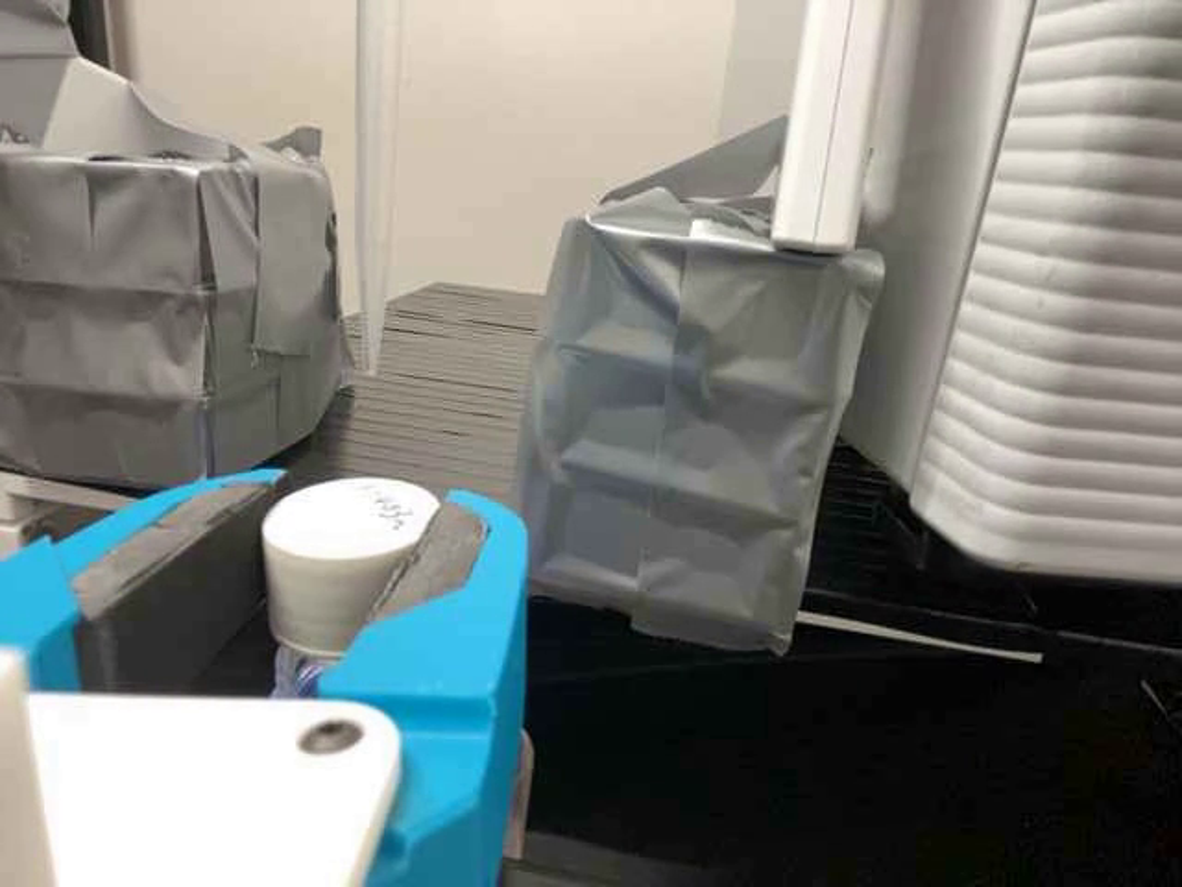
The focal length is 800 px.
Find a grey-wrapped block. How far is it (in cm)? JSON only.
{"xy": [695, 361], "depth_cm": 21.8}
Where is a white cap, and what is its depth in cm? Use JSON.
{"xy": [325, 562], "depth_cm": 10.9}
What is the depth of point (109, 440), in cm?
28.4
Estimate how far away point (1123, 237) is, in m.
0.178
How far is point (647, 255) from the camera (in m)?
0.211
